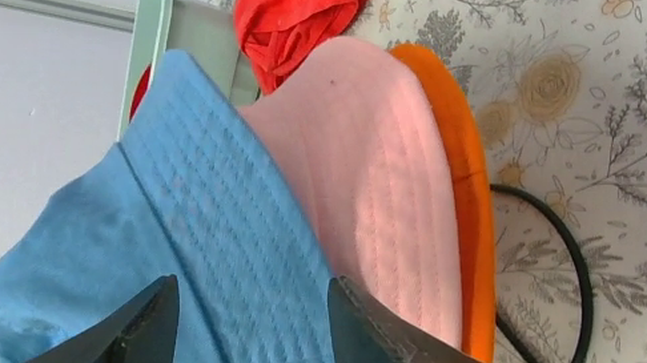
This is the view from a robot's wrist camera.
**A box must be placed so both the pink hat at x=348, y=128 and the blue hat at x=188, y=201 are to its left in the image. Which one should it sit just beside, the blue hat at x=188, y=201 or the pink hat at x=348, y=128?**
the pink hat

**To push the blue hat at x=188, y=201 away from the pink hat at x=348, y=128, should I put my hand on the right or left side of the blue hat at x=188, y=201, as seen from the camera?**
right

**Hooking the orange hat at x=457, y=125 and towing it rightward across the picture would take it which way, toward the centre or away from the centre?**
away from the centre

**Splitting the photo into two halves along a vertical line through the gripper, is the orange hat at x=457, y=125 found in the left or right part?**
right

